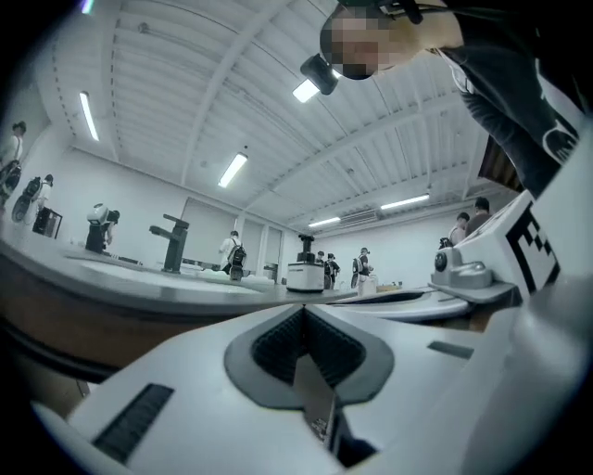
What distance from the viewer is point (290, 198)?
3774mm

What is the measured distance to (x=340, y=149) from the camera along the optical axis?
6.519 ft

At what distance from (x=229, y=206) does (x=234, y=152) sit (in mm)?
2052

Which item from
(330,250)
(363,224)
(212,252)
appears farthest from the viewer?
(330,250)

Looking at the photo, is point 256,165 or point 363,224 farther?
point 363,224

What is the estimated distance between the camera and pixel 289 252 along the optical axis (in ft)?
16.952

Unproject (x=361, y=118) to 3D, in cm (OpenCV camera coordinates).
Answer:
(90.0, -169.8, 154.8)

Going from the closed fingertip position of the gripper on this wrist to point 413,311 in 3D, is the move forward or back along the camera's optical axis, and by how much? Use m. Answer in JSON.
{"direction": "back", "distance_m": 0.051}

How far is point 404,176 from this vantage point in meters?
2.514

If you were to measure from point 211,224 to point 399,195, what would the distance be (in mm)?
5022

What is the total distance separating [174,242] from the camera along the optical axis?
14.91 inches

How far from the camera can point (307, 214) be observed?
449.9cm

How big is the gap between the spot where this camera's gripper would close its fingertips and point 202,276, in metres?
0.478

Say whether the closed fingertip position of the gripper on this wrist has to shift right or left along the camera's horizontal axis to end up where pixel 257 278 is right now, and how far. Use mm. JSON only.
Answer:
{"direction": "left", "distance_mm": 171}

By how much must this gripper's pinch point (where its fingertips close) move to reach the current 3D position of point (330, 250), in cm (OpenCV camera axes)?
(116.8, 47.0, 503.4)

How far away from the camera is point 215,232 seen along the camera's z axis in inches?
144.01

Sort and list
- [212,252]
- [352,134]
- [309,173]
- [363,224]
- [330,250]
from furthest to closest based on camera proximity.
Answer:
[330,250] > [363,224] > [212,252] > [309,173] > [352,134]

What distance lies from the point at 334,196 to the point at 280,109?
8.080ft

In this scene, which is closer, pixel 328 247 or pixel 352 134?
pixel 352 134

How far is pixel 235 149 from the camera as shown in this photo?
221.7 centimetres

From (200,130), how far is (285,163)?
1655 millimetres

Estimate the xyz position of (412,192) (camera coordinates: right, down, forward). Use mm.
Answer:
(2686, -1050, 2692)

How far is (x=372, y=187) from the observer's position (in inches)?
120.26

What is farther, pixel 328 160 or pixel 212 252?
pixel 212 252

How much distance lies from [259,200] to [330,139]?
247.2 cm

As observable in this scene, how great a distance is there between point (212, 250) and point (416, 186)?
17.497 ft

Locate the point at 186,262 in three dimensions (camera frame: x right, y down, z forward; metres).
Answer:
(-2.836, 0.637, 2.970)
